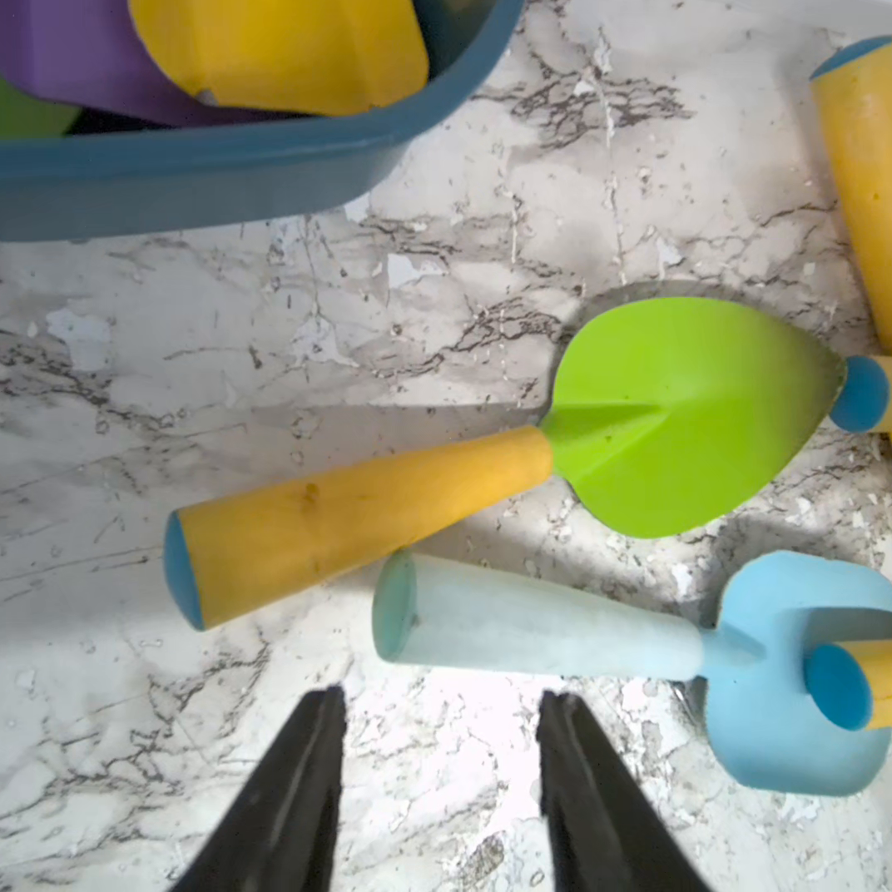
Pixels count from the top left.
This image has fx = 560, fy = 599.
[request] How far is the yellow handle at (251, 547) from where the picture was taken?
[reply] around 12.1 cm
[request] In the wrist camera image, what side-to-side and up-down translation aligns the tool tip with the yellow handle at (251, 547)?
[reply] 4.0 cm left / 0.7 cm up
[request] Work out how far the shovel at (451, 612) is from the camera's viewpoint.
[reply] around 13.5 cm
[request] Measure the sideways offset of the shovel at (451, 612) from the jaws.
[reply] 0.3 cm right
